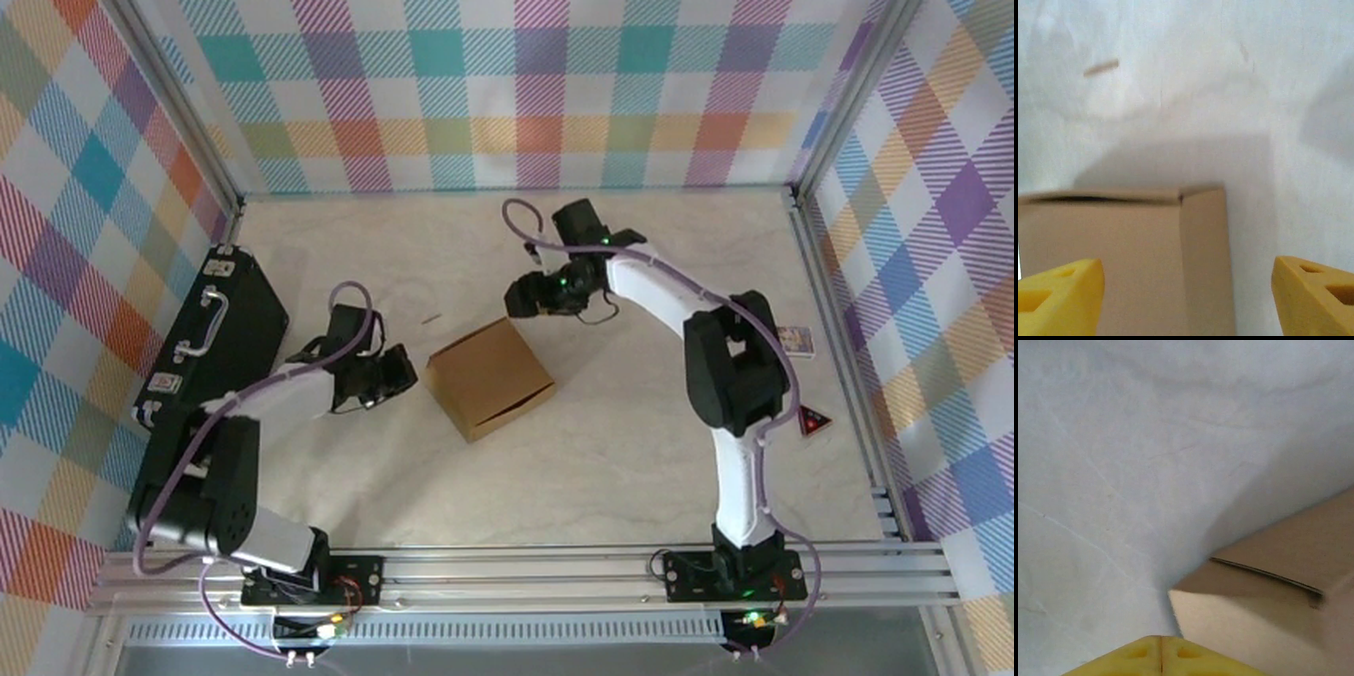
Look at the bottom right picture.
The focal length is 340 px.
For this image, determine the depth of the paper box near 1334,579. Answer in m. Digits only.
0.090
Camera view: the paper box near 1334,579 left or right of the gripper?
right
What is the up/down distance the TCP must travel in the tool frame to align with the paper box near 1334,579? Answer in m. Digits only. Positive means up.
0.020
